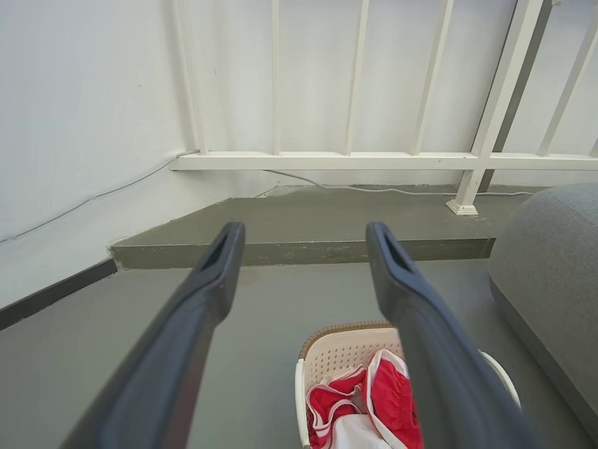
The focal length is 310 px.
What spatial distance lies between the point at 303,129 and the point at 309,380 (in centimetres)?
76.1

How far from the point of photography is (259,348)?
2.079 ft

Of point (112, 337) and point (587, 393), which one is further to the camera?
point (112, 337)

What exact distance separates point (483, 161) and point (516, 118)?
323 millimetres

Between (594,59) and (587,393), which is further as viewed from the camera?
(594,59)

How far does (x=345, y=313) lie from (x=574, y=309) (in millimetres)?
413

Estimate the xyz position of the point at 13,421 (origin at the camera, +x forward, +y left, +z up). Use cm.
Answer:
(49.0, 49.1, -34.0)

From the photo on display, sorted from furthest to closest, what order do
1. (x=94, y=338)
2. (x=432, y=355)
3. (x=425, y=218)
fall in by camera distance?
(x=425, y=218) > (x=94, y=338) > (x=432, y=355)

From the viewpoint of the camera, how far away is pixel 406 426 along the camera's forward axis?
1.454ft

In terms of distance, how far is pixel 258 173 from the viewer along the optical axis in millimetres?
1033

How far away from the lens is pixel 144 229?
0.82m

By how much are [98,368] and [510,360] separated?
2.698ft

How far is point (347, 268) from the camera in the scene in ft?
2.75

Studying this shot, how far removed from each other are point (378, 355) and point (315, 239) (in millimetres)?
371

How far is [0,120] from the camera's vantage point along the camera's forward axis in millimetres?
503

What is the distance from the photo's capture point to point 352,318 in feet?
2.30

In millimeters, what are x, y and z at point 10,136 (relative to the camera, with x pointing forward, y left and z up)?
(524, 534, 161)

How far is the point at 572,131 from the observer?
0.90 m

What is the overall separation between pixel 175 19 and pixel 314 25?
387 mm

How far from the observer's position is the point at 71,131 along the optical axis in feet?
1.95

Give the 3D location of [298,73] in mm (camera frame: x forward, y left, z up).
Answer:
(907, 1, 462)

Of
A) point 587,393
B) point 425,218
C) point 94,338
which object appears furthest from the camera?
point 425,218

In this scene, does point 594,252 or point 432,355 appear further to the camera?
point 594,252
